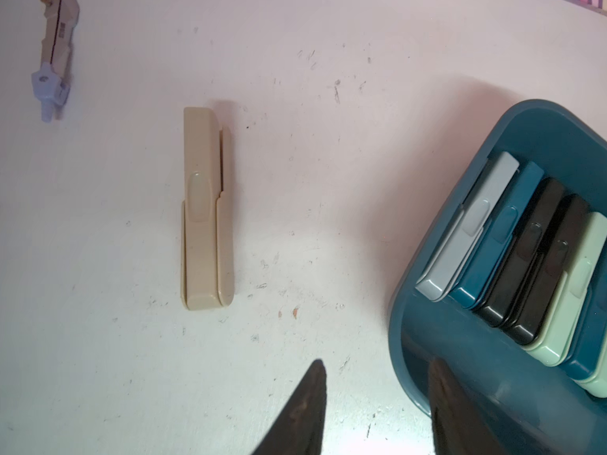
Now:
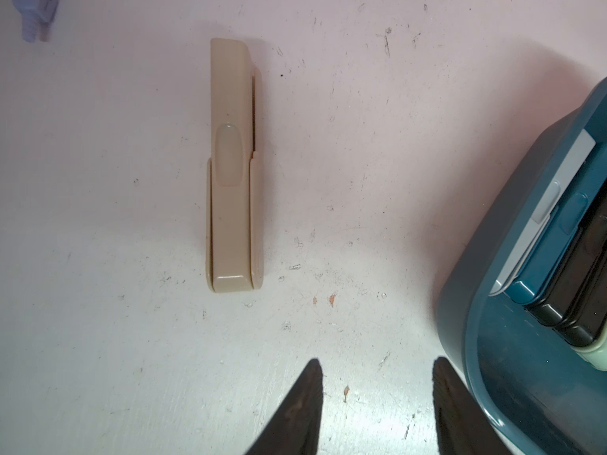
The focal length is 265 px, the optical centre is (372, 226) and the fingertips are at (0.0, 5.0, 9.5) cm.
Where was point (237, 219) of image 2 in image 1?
[205, 248]
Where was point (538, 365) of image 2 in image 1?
[491, 365]
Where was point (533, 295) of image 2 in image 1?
[474, 299]
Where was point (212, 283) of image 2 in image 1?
[186, 303]
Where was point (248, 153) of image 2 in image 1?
[215, 193]
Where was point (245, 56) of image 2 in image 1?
[211, 119]
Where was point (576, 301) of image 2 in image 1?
[515, 302]
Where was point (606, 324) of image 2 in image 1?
[546, 322]
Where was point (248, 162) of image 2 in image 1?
[215, 201]
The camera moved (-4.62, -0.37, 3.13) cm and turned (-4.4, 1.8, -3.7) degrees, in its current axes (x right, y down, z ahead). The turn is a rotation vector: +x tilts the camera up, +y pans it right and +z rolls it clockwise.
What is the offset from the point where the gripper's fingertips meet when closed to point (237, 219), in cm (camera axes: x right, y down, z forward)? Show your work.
Same point in image 1: (205, 248)
Lens distortion: small
Without the rotation = (205, 248) rotated by (4.4, -1.8, 3.7) degrees = (193, 217)
Parallax in x = 193 - 237 = -44 px
Pixels from centre = 193 - 372 = -179 px
Depth = (focal length · move right - pixels from centre · move ahead) / parallax = (265 · (-4.62) - (-179) · 3.13) / (-44) = (-1224.3 - (-560.27)) / (-44) = -664.03 / (-44) = 15.1 cm
Right of the camera = (x - centre x) · depth / focal length = (237 - 372) · 15.1 / 265 = -7.7 cm
Down from the camera = (y - centre y) · depth / focal length = (219 - 226) · 15.1 / 265 = -0.4 cm
From the fingertips = (right, down, depth) - fingertips = (-7.7, -0.4, 15.1) - (0.0, 5.0, 9.5) = (-7.7, -5.4, 5.6) cm
Would the fingertips close on that exact spot? no
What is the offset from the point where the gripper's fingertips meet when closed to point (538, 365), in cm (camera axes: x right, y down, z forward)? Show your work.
Same point in image 1: (491, 365)
Lens distortion: small
Without the rotation = (491, 365) rotated by (4.4, -1.8, 3.7) degrees = (469, 345)
Parallax in x = 469 - 538 = -69 px
Pixels from centre = 469 - 372 = 97 px
Depth = (focal length · move right - pixels from centre · move ahead) / parallax = (265 · (-4.62) - 97 · 3.13) / (-69) = (-1224.3 - 303.61) / (-69) = -1527.91 / (-69) = 22.1 cm
Right of the camera ≈ 13.9 cm
Down from the camera ≈ 10.8 cm
From the fingertips = (right, down, depth) - fingertips = (13.9, 10.8, 22.1) - (0.0, 5.0, 9.5) = (13.9, 5.8, 12.6) cm
Would the fingertips close on that exact spot? no
